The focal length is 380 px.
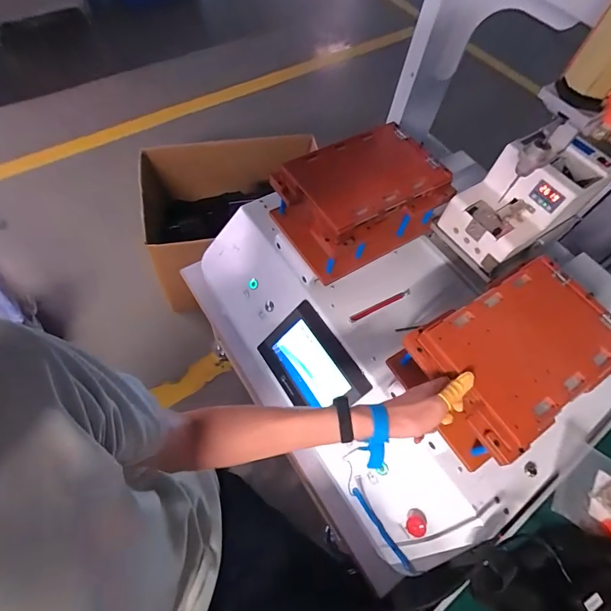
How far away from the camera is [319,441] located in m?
0.460

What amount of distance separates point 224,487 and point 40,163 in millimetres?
1641

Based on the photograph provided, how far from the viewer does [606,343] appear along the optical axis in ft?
1.663

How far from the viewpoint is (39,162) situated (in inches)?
61.53

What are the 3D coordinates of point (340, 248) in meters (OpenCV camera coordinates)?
(0.053, -0.089, 0.590)

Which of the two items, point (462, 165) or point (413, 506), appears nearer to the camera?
point (413, 506)

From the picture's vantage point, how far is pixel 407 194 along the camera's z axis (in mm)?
640

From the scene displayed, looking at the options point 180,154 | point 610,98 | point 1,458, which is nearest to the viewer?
point 1,458

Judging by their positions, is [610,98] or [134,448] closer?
[134,448]

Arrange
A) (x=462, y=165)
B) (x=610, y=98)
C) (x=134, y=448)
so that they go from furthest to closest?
(x=462, y=165) > (x=610, y=98) > (x=134, y=448)

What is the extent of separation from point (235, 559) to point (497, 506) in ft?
1.283

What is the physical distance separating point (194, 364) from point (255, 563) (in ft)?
2.666

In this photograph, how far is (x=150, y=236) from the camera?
1.260 m

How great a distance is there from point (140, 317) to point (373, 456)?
1266 millimetres

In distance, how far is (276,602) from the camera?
55.6 cm

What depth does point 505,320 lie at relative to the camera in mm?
515

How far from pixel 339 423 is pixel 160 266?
1.132m

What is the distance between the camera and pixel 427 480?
591 mm

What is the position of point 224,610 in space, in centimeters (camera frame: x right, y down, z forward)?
(-11.1, 41.6, 52.3)

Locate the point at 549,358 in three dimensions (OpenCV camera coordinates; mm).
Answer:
(309, 67, 493)

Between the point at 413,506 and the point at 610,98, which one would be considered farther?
the point at 413,506

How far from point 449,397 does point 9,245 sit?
5.383 feet

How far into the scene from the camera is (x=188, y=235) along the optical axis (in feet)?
4.138
